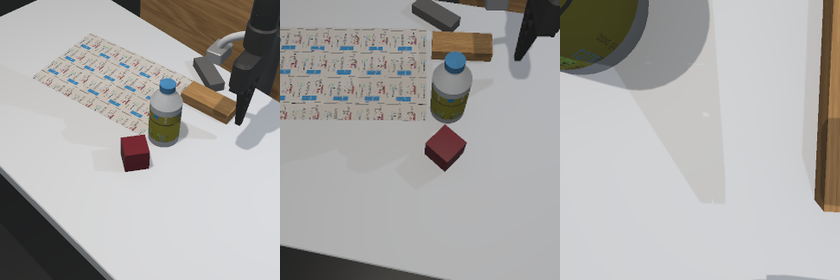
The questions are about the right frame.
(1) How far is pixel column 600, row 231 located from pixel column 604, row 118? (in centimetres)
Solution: 5.2 cm
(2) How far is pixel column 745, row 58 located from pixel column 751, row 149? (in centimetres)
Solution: 4.0 cm
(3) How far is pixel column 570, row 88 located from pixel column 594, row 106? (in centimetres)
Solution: 1.4 cm
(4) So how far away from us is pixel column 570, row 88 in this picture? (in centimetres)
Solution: 18.1 cm
